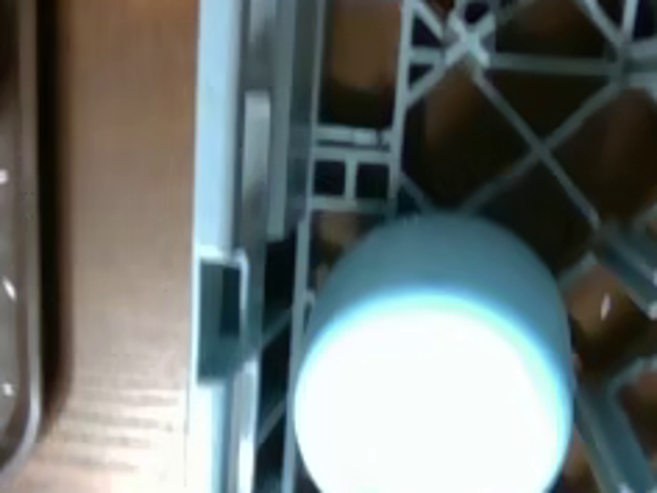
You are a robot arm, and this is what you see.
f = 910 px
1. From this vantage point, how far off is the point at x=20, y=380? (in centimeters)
approximately 33 cm
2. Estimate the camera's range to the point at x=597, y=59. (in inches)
approximately 11 in
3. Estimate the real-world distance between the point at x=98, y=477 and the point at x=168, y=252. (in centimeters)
approximately 9 cm
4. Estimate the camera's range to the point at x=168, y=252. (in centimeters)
approximately 32 cm
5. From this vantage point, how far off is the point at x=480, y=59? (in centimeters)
approximately 28 cm
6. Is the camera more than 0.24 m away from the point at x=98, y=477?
yes
